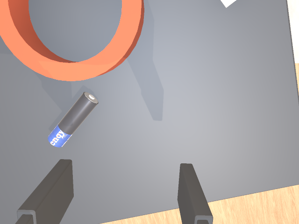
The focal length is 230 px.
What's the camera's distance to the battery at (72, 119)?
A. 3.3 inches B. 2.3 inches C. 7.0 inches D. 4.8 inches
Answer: C.
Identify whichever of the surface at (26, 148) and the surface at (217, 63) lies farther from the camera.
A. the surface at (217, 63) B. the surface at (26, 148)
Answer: B.
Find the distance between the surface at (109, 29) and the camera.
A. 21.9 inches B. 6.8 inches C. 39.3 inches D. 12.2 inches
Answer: B.
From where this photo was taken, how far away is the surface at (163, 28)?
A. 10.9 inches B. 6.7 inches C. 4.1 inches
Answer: B.
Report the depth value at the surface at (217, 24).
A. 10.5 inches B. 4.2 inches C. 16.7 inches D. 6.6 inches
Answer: D.
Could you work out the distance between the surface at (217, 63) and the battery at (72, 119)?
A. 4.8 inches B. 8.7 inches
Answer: A.
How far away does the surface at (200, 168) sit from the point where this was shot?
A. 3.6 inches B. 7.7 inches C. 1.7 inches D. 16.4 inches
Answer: B.
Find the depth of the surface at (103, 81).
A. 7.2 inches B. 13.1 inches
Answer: A.
